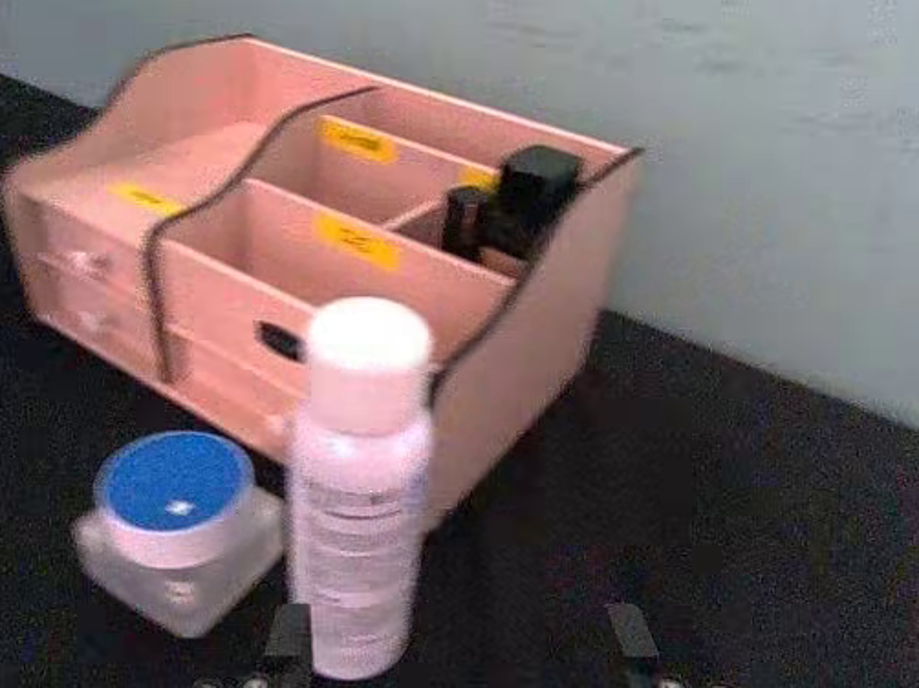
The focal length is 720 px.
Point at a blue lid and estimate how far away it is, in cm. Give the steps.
Pixel: (169, 482)
Endpoints: (99, 482), (251, 482)
Apparent span = 251 - 99 = 152 px
Actual span ~ 5.5 cm
Distance = focal length * actual span / apparent span = 720 * 5.5 / 152 = 26.1 cm
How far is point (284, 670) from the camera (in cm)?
14.3
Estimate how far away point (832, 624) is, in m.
0.316
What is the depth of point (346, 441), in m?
0.202
